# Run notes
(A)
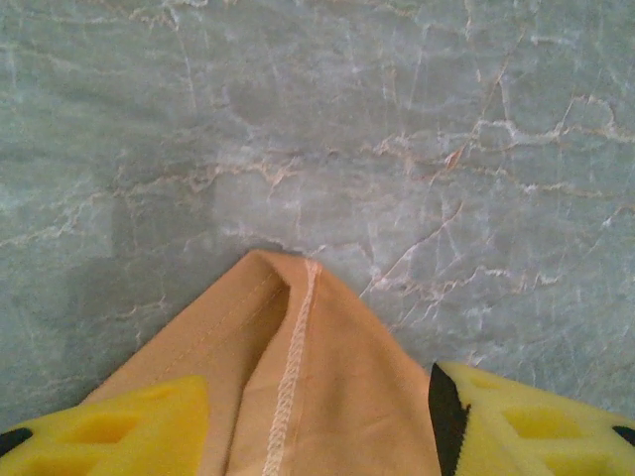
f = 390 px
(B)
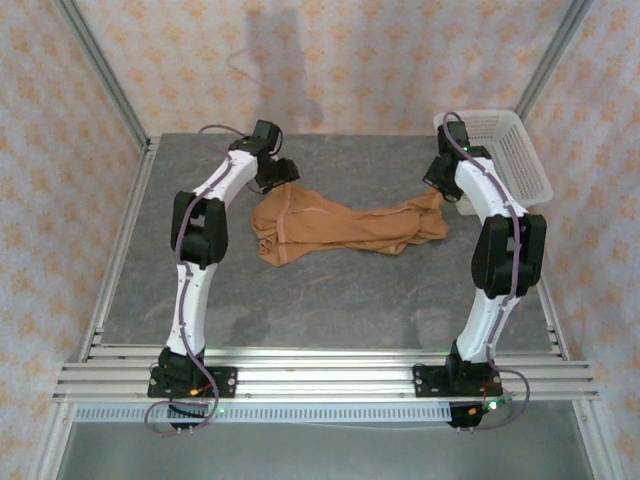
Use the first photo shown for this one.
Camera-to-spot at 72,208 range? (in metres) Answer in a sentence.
The camera is 0.105 meters from the spot at 72,208.
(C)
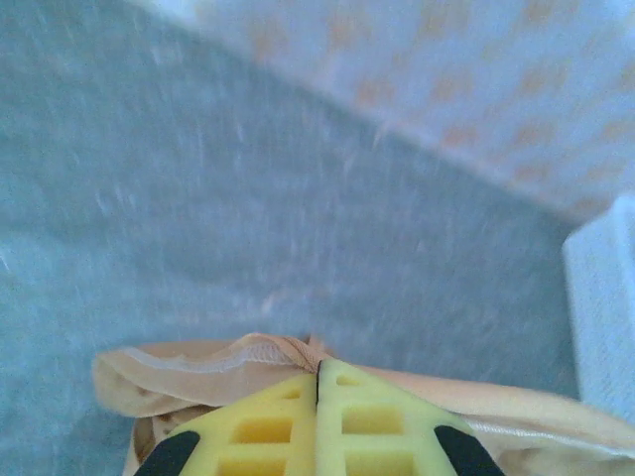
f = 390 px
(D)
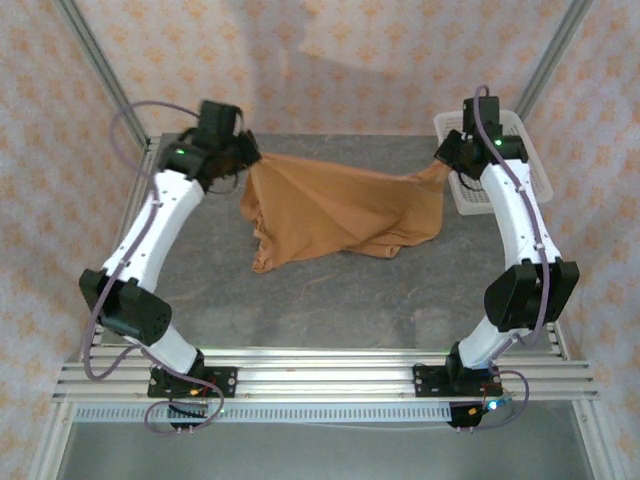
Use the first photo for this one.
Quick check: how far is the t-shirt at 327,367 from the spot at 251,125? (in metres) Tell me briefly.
Best guess: 0.085 meters.
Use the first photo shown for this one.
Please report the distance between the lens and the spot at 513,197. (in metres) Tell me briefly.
Roughly 0.159 meters.
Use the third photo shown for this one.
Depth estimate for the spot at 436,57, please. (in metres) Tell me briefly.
Approximately 0.425 meters.
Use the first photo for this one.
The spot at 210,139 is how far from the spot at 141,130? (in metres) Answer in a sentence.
It comes to 0.019 meters.
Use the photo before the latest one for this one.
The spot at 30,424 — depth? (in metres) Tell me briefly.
Looks like 0.294 meters.
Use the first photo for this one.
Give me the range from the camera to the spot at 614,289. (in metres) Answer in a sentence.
The spot at 614,289 sits about 0.189 meters away.
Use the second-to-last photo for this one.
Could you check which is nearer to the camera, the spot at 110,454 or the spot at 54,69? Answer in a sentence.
That would be the spot at 110,454.
